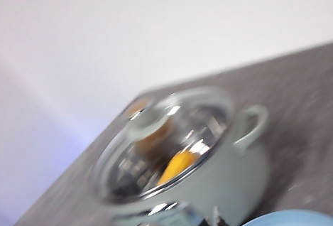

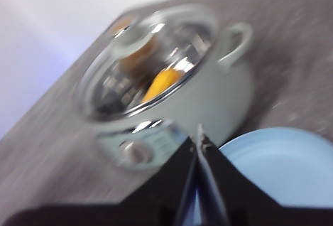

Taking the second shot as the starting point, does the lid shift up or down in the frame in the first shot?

Down.

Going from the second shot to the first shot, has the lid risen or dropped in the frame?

Dropped.

